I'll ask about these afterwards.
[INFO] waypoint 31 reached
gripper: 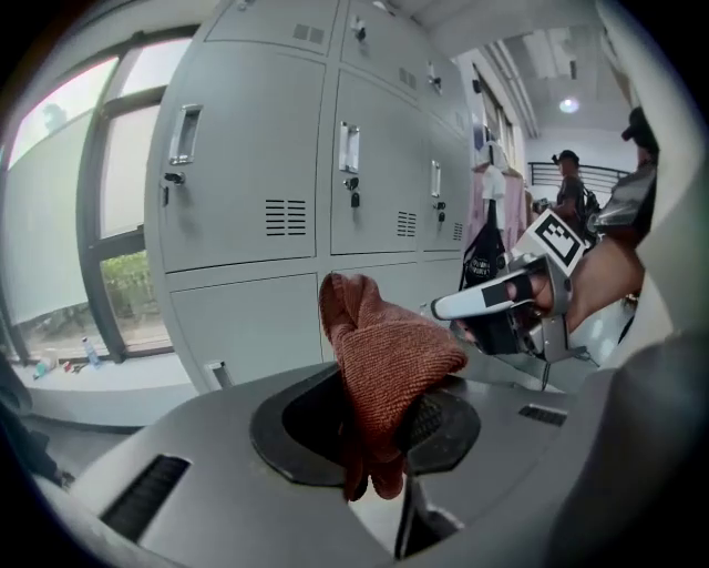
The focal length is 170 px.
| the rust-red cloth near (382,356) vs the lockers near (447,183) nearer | the rust-red cloth |
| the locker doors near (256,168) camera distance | 21 centimetres |
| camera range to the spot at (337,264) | 32 centimetres |
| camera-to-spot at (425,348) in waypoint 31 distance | 8 centimetres |
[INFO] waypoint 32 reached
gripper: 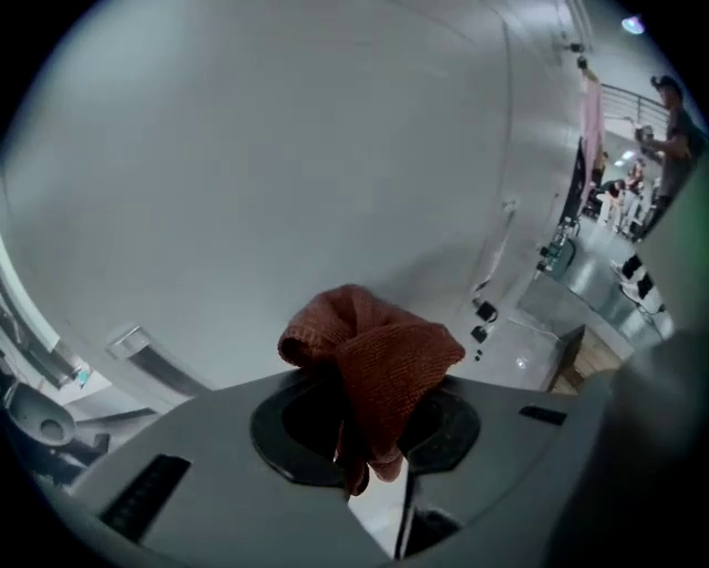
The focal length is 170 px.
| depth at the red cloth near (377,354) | 8 centimetres |
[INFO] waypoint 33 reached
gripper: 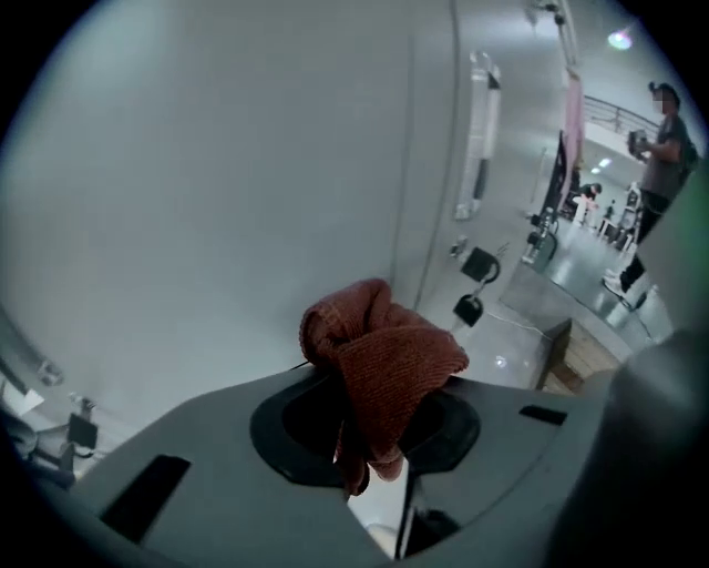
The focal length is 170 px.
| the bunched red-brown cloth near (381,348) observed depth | 8 centimetres |
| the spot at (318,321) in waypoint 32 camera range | 9 centimetres |
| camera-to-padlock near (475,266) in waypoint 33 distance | 11 centimetres |
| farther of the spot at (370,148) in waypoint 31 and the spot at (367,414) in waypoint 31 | the spot at (370,148) in waypoint 31 |
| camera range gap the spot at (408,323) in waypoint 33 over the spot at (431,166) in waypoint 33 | 3 centimetres |
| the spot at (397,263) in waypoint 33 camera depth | 9 centimetres |
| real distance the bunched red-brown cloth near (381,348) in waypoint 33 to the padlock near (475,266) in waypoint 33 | 10 centimetres |
